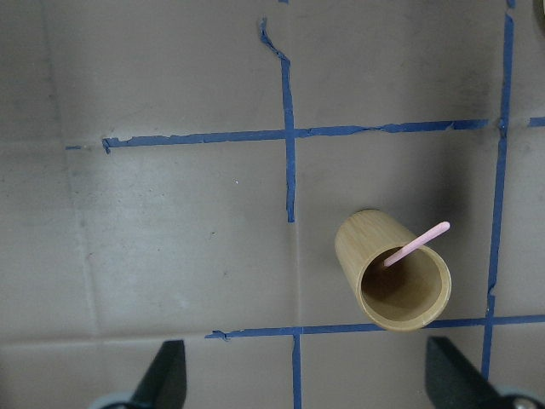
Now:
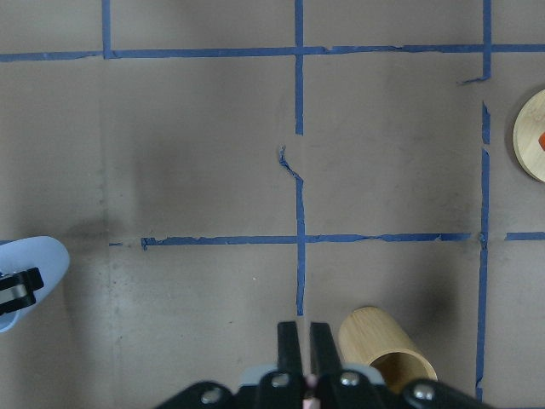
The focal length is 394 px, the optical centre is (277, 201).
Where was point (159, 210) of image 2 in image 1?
[120, 104]
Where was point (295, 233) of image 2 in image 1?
[282, 127]
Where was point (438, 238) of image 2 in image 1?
[451, 126]
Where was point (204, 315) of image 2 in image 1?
[183, 226]
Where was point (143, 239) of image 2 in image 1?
[104, 140]
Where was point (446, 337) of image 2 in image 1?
[457, 241]
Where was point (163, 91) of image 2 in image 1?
out of view
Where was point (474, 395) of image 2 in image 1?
[485, 303]
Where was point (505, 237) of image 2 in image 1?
[528, 123]
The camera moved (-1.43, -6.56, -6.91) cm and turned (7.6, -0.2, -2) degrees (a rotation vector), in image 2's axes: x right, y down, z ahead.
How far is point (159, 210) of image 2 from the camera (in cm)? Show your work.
Same point in image 1: (120, 104)
Lens distortion: small
Corrected for the turn = (120, 104) rotated by (-7.6, 0.2, 2) degrees = (128, 153)
Shift in y = 153 − 210 = -57 px
Pixels from centre = 153 − 201 = -48 px
Depth = (focal length × move down − pixels from centre × move ahead) / shift = (394 × (-6.56) − (-48) × (-6.91)) / (-57) = (-2584.64 − 331.68) / (-57) = -2916.32 / (-57) = 51.2 cm
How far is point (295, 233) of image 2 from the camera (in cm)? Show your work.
Same point in image 1: (282, 127)
Lens distortion: small
Corrected for the turn = (282, 127) rotated by (-7.6, 0.2, 2) degrees = (285, 180)
Shift in y = 180 − 233 = -53 px
Pixels from centre = 180 − 201 = -21 px
Depth = (focal length × move down − pixels from centre × move ahead) / shift = (394 × (-6.56) − (-21) × (-6.91)) / (-53) = (-2584.64 − 145.11) / (-53) = -2729.75 / (-53) = 51.5 cm
